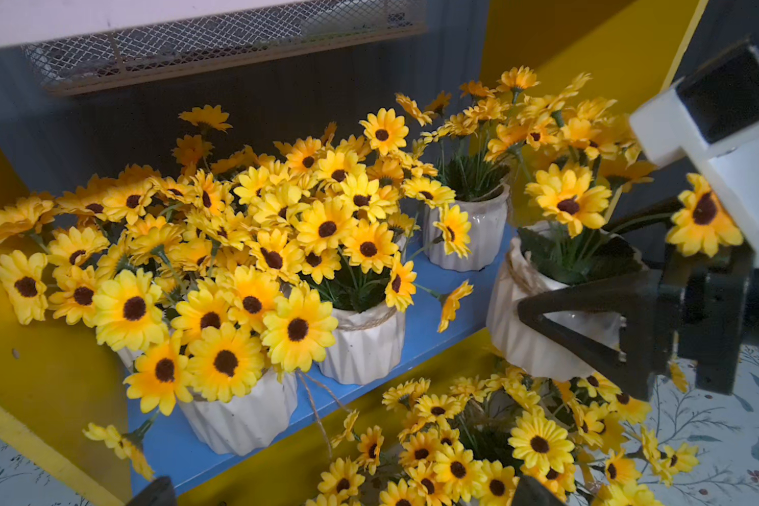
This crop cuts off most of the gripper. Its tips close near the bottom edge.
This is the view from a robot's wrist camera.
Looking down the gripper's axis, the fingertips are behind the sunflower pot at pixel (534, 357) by 140 millimetres.
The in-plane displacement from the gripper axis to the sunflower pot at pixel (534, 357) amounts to 138 millimetres to the right and 59 millimetres down.
